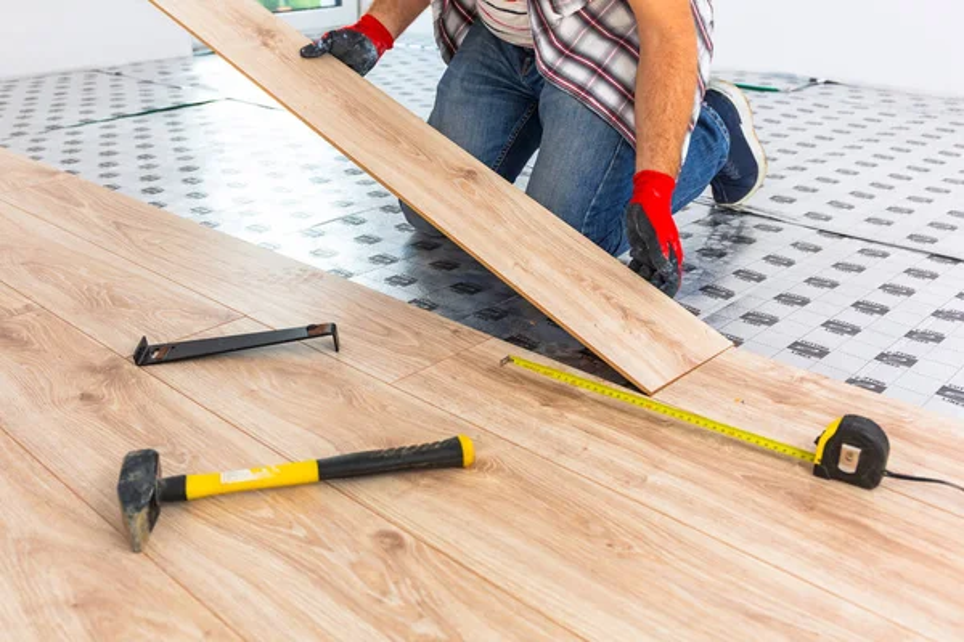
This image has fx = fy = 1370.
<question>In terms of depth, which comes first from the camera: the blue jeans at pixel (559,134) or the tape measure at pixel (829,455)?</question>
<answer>The tape measure</answer>
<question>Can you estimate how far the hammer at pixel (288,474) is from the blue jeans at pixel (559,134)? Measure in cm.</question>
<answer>Roughly 83.0 centimeters</answer>
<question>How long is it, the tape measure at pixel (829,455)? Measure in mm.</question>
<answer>Roughly 399 millimeters</answer>
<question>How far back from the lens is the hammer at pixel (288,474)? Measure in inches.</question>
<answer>Roughly 50.4 inches</answer>
